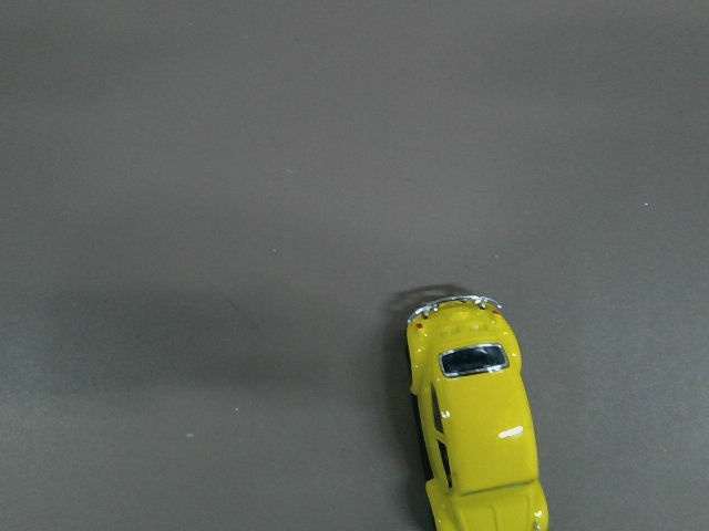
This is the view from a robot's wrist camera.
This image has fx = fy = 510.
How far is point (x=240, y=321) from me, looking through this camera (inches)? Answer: Depth: 8.9 in.
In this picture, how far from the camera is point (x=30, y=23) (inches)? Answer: I'd say 8.8 in.
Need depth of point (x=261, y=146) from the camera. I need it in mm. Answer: It's about 226 mm away.
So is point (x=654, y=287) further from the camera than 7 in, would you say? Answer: Yes.
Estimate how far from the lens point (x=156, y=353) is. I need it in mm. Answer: Estimated at 225 mm.
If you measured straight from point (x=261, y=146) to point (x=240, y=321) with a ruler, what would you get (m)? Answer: It comes to 0.078 m.
